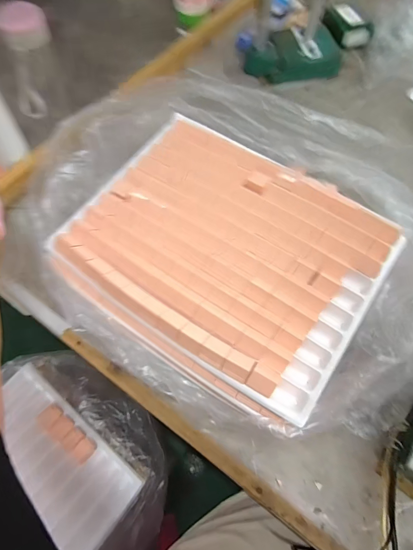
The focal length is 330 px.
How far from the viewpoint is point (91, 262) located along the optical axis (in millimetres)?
414

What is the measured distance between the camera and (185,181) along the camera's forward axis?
49.1 centimetres

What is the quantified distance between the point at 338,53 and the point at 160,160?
0.51 meters

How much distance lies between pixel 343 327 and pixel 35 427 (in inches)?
20.39

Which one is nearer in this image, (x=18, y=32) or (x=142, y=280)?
(x=142, y=280)

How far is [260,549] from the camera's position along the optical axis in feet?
1.42

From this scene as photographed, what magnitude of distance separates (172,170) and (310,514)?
0.49 metres

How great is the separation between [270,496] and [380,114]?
30.03 inches

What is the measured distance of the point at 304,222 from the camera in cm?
45.3

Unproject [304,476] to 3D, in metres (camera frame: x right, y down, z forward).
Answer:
(0.123, 0.256, 0.402)

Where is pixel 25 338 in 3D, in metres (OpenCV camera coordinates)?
(-0.548, 0.196, 0.954)

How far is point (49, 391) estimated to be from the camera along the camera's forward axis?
564 millimetres

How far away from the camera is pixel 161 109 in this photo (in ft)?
1.74

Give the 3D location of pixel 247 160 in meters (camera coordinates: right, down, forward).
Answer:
(0.058, -0.165, 0.503)

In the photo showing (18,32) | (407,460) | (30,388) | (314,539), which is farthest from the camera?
(30,388)

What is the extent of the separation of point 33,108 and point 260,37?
19.13 inches

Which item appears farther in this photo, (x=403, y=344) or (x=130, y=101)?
(x=130, y=101)

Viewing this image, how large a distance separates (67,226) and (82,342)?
0.532 feet

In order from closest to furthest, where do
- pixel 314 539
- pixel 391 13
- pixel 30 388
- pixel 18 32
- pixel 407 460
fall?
pixel 314 539
pixel 407 460
pixel 18 32
pixel 30 388
pixel 391 13

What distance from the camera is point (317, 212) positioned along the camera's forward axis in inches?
18.41

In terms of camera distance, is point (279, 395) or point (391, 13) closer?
point (279, 395)

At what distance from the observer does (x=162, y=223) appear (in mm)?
446

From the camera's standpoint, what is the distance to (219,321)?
1.249 ft
